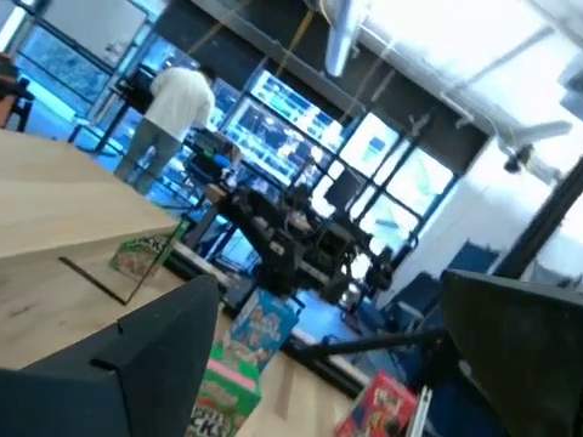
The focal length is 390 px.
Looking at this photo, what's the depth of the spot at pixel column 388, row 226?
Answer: 3.999 m
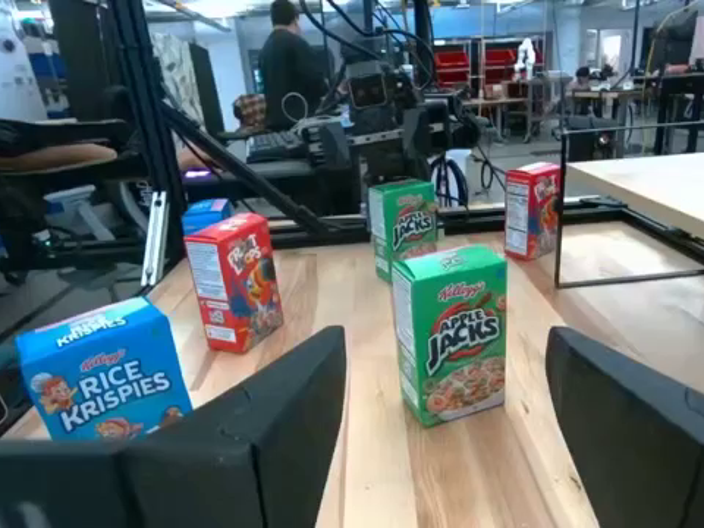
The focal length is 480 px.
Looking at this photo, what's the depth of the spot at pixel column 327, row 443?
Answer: 0.089 m
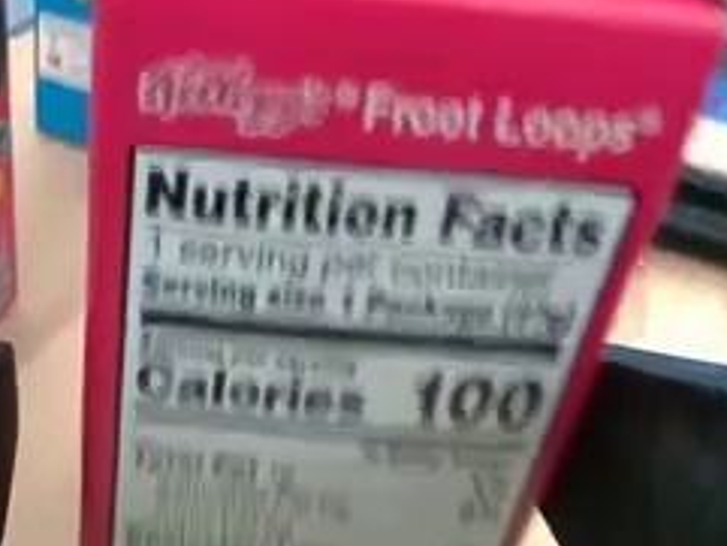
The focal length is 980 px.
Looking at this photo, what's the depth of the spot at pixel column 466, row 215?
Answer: 0.079 m
